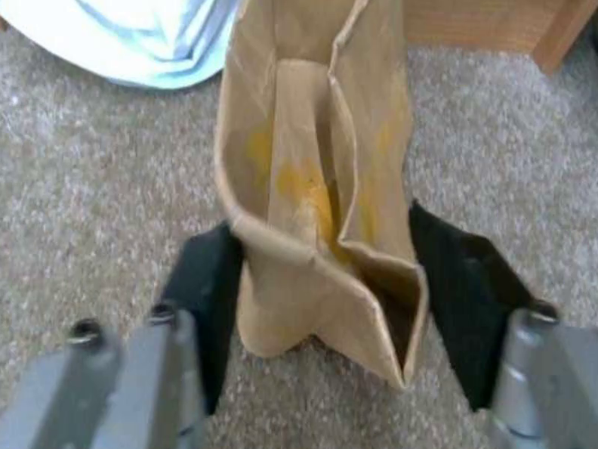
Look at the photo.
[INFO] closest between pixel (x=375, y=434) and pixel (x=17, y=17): Pixel (x=375, y=434).
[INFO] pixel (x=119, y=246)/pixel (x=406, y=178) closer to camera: Pixel (x=119, y=246).
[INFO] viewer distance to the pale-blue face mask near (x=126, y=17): 198 mm.
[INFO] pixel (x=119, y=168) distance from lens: 195 mm.
